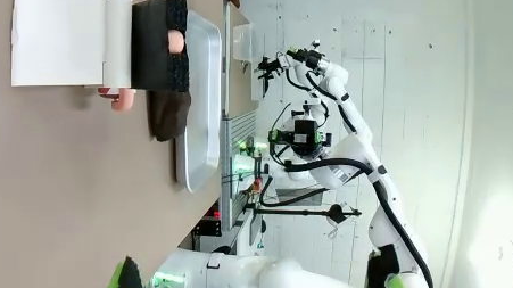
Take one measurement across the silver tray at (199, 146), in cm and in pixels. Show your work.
Real size ≈ 37.2 cm
Edge pixels: (196, 189), (201, 16)
Size in pixels = √((201 - 196)² + (189 - 16)²) = 173 px
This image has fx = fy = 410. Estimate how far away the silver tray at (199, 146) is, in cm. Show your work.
Distance from the camera = focal length × real size / size in pixels = 410 × 37.2 / 173 = 88.2 cm
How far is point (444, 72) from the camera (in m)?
3.419
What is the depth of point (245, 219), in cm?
257.2
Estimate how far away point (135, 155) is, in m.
0.609
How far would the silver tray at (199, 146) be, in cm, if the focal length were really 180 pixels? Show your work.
Distance from the camera = focal length × real size / size in pixels = 180 × 37.2 / 173 = 38.7 cm
